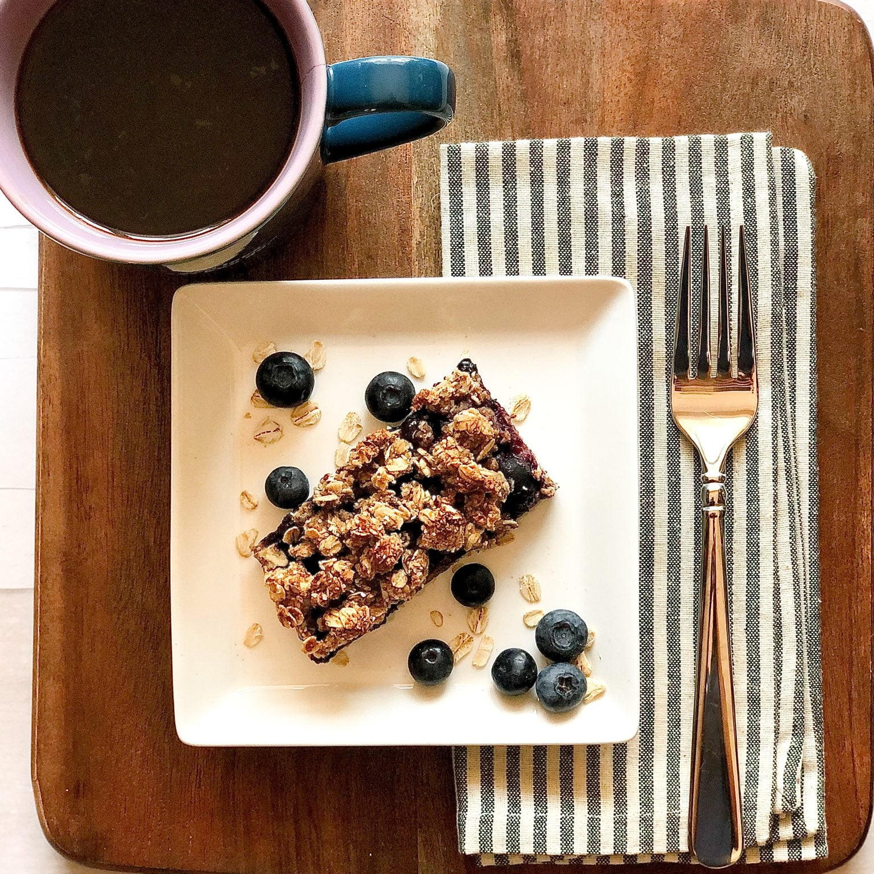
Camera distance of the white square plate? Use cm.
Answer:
38.9
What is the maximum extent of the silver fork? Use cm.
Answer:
18.3
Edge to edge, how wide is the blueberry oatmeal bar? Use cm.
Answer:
4.1
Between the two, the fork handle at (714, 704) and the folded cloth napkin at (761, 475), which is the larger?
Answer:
folded cloth napkin
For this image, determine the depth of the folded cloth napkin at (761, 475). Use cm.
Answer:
39.0
